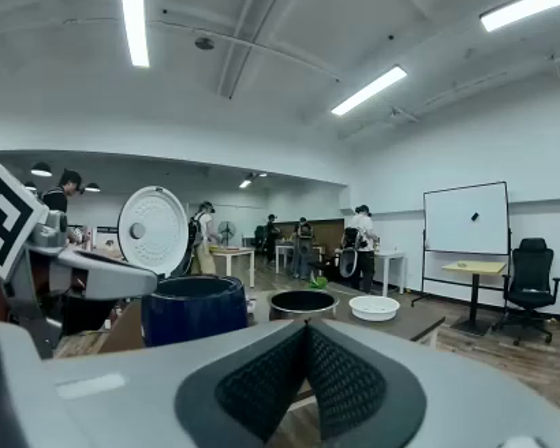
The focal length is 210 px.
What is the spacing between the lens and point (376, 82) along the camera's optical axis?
1.850 metres

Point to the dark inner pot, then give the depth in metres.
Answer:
(302,305), 0.727 metres

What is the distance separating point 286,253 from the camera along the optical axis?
553.5 centimetres

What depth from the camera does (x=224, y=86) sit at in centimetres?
295.9

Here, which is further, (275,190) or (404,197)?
(275,190)

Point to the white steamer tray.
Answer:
[373, 308]

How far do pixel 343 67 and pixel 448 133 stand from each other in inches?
71.66

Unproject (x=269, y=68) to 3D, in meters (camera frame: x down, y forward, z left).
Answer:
(-2.215, 2.556, 0.204)

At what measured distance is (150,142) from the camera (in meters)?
2.793

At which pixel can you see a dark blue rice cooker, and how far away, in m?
[193, 310], 0.438 m

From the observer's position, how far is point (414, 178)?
287.6cm

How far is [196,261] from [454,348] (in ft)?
11.247

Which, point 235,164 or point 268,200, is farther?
point 268,200

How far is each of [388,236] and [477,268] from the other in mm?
1929

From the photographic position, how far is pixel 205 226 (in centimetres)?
310.3

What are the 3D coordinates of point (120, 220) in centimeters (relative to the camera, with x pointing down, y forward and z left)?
(-0.7, 46.4, 40.1)

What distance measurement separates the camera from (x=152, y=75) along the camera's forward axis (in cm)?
265.9

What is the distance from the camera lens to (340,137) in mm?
4004

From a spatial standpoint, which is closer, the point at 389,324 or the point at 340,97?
the point at 389,324

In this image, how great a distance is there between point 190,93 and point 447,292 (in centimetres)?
504.0
